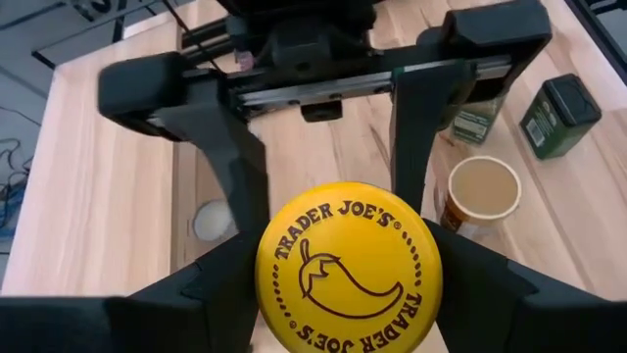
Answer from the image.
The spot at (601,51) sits 40.1 centimetres from the camera.
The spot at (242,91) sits 14.8 centimetres from the camera.
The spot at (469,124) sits 36.1 centimetres from the camera.
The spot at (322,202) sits 7.9 centimetres from the camera.
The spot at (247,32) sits 13.3 centimetres from the camera.
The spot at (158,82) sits 12.9 centimetres from the camera.
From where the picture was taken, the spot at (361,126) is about 45.0 centimetres away.
